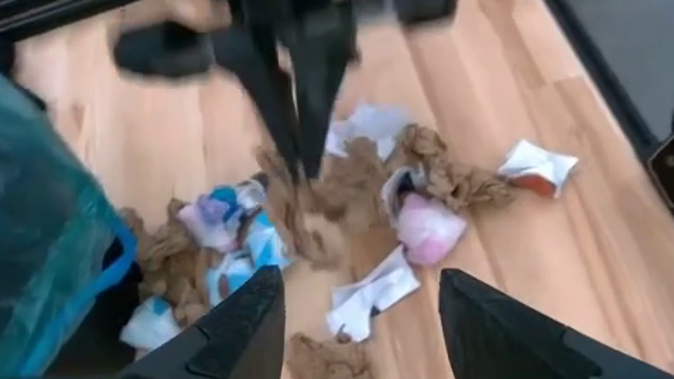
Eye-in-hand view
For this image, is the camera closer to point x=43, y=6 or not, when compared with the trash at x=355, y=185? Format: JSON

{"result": false}

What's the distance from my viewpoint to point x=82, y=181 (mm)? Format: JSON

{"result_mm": 261}

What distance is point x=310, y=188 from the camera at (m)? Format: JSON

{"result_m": 0.403}

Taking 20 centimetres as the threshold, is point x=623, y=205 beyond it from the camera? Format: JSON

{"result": true}

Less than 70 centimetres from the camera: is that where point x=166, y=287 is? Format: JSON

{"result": true}

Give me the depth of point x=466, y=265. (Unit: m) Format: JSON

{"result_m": 0.352}

